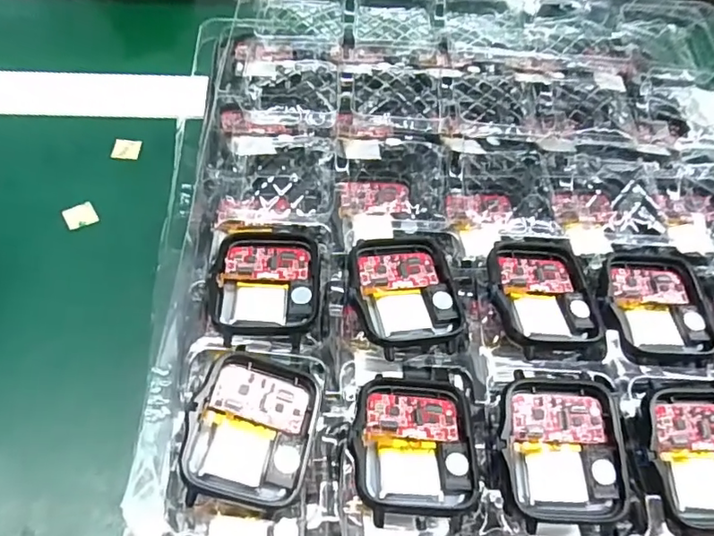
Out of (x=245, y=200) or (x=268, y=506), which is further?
(x=245, y=200)

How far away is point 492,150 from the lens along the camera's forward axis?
0.253 m

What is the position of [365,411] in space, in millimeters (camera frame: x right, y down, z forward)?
(3, 47, 176)

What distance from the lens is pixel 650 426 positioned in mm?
177

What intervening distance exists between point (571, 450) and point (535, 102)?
0.169m

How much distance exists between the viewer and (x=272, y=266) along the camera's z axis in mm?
201

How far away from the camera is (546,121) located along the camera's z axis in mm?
264

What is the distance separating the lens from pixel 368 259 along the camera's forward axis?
20.3 cm

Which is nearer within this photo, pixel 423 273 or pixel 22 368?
pixel 423 273

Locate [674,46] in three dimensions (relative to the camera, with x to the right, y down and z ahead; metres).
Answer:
(0.178, -0.124, 0.305)

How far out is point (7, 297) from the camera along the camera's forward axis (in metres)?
0.275

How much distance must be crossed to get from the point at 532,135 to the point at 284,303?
5.76 inches

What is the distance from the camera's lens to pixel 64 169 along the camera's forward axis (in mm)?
332

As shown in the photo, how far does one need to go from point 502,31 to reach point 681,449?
0.743 ft

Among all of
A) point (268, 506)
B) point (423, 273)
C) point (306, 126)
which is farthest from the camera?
point (306, 126)

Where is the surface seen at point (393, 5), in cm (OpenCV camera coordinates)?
(2.1, -14.8, 30.9)

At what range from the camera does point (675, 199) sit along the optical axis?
0.796 feet

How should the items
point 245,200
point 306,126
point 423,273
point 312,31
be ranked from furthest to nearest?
point 312,31
point 306,126
point 245,200
point 423,273

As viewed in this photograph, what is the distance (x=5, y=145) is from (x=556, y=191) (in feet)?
1.068

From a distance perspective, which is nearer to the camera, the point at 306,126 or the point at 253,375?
the point at 253,375

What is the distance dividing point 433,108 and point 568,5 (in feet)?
0.409

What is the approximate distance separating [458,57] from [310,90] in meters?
0.081

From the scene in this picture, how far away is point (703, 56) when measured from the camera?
298mm
